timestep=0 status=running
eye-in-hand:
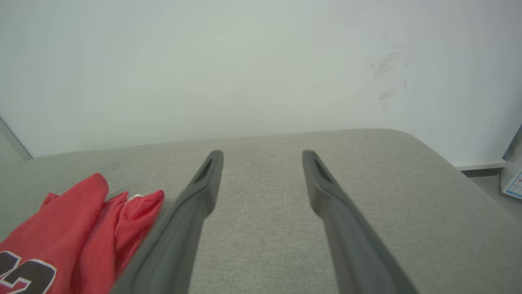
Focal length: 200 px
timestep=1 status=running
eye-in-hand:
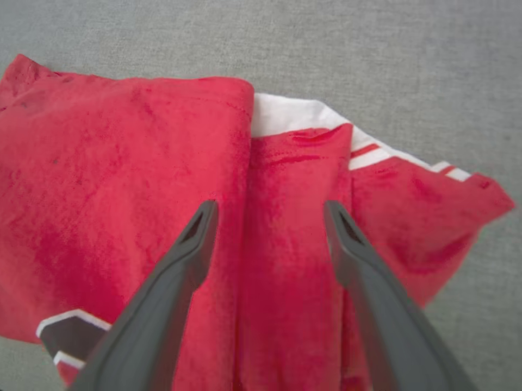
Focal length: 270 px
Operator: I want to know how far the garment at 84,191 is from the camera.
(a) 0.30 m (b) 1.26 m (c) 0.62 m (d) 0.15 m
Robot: (d)
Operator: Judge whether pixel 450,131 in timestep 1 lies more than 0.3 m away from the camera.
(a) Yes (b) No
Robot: (b)
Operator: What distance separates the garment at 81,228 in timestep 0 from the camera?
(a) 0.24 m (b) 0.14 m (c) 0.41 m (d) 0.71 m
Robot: (a)
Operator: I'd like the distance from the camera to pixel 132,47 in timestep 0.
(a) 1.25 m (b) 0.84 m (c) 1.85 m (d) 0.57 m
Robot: (d)
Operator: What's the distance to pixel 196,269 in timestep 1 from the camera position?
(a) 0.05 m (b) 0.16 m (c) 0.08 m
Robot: (c)
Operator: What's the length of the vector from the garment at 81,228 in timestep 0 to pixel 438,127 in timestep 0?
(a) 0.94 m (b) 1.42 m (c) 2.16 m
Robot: (a)
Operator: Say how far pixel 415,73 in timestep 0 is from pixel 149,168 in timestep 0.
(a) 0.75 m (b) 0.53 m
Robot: (a)
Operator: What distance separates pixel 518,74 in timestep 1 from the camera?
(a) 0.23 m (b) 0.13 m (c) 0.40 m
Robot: (b)
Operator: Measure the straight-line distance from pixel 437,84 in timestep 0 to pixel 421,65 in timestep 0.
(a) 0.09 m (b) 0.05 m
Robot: (a)
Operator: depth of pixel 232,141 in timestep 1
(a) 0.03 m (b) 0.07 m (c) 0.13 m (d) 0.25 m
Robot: (c)
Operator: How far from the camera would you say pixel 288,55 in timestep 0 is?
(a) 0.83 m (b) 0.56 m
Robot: (b)
